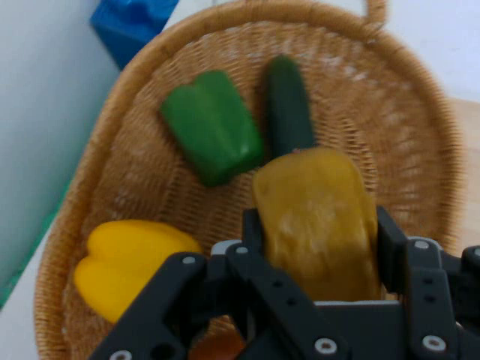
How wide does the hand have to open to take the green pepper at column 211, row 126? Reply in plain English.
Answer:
My estimate is 6.0 cm.
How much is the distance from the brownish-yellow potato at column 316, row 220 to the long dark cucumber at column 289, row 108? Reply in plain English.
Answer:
Best guess: 20.7 cm.
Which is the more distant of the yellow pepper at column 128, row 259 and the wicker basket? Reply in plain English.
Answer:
Probably the wicker basket.
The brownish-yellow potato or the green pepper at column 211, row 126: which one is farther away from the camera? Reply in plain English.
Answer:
The green pepper sits farther back.
